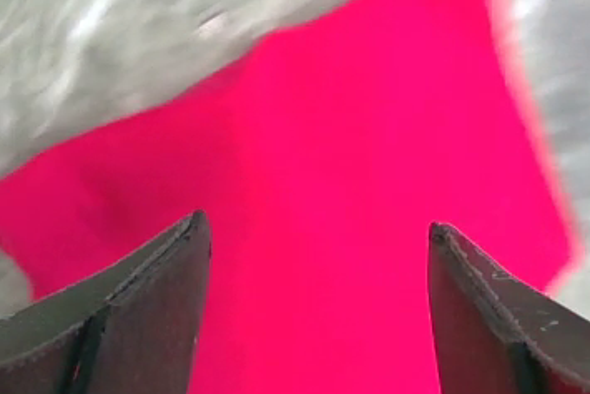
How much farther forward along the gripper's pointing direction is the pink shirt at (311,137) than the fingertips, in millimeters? 98 millimeters
